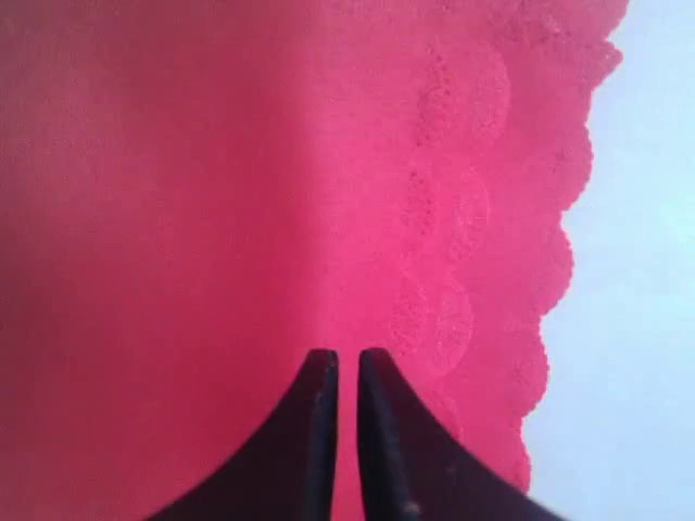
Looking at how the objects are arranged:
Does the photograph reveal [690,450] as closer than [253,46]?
No

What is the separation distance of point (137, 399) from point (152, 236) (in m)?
0.06

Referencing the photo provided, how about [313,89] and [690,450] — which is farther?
[690,450]

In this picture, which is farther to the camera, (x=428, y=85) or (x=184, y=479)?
(x=184, y=479)

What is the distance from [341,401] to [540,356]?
0.240 feet

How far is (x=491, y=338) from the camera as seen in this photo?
19.1cm

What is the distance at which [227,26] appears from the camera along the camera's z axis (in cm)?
17.4

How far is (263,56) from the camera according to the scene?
0.574 feet

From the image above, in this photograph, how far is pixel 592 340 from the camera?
19.2 cm

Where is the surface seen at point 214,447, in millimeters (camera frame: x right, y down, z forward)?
(-48, 77, 198)

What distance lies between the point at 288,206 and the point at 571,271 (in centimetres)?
10.2

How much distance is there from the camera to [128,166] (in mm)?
185

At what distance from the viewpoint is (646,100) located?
18.1 centimetres

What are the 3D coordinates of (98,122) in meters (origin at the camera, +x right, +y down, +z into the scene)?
(-0.083, -0.040, 0.183)

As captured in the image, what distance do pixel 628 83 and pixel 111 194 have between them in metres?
0.18

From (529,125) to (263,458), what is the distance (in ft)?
0.48

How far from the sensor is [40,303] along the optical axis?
0.632 feet

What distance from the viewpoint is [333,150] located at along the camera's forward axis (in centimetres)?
17.9

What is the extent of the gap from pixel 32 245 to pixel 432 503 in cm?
17.7

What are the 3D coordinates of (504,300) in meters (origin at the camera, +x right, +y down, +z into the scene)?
(0.056, 0.021, 0.189)

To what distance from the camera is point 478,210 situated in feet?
0.60
